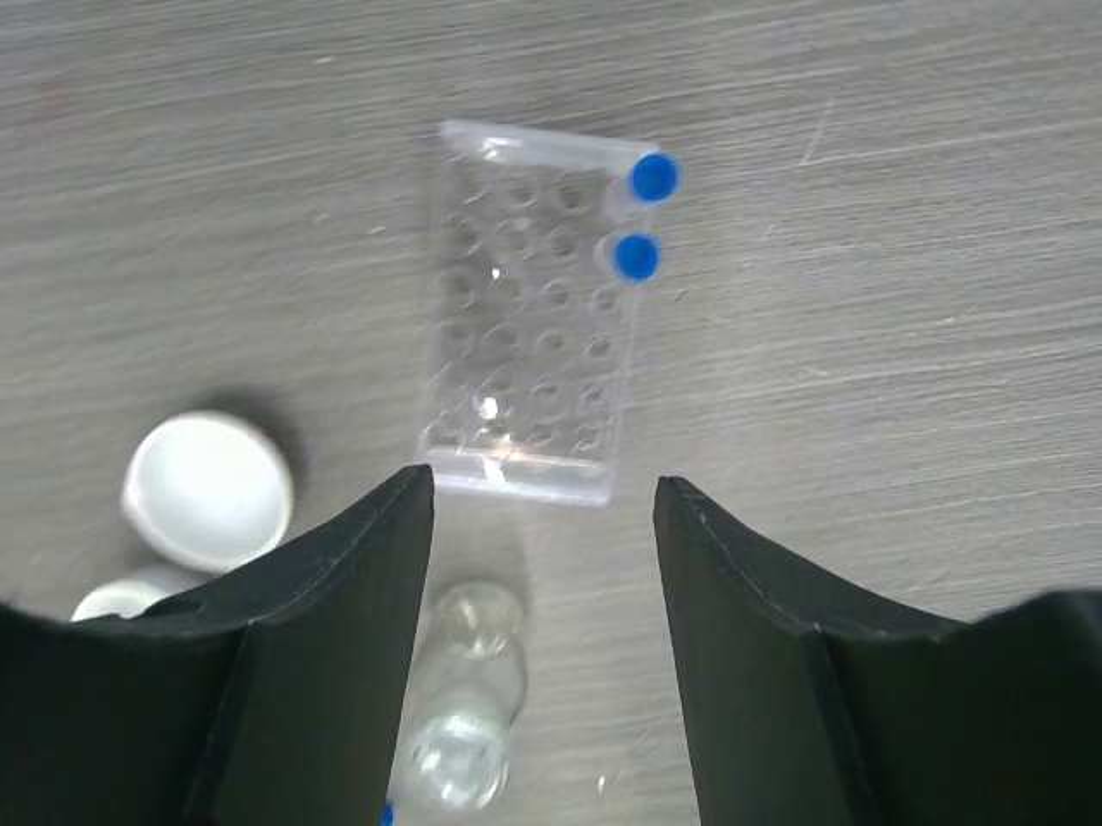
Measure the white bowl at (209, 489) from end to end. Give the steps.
Physical size ≈ 6.5 cm
Edge pixels: (131, 460), (287, 523)
Apparent size = sqrt((287 - 131)^2 + (523 - 460)^2) = 168 px
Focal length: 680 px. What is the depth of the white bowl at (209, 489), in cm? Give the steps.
Depth = focal length * physical size / apparent size = 680 * 6.5 / 168 = 26.3 cm
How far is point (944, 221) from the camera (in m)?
0.271
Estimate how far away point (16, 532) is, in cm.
29.2
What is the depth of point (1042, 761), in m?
0.038
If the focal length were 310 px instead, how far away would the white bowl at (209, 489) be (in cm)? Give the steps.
Depth = focal length * physical size / apparent size = 310 * 6.5 / 168 = 12.0 cm
